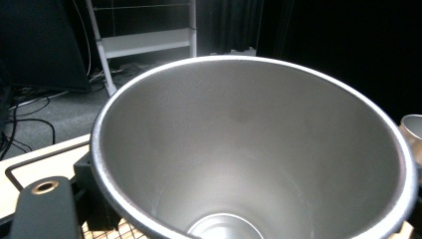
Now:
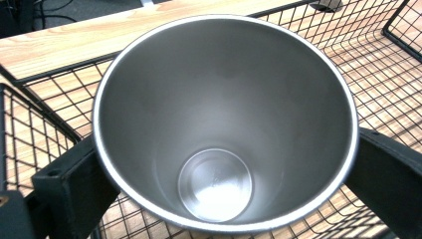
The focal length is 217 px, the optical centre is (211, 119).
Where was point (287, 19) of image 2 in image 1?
hidden
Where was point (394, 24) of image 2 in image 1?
hidden
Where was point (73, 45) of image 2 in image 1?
[57, 161]
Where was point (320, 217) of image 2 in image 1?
out of view
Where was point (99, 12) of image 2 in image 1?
[71, 113]
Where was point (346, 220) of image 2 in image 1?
out of view
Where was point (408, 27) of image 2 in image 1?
hidden
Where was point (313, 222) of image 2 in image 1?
out of view
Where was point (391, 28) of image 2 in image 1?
hidden
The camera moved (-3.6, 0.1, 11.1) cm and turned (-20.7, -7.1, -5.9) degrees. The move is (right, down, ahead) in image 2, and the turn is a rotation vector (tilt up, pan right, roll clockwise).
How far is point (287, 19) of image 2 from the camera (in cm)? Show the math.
Same point in image 1: hidden, so can't triangulate
Depth by eye ≈ 27.9 cm
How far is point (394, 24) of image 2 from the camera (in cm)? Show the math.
Same point in image 1: hidden, so can't triangulate
Depth by eye ≈ 27.8 cm
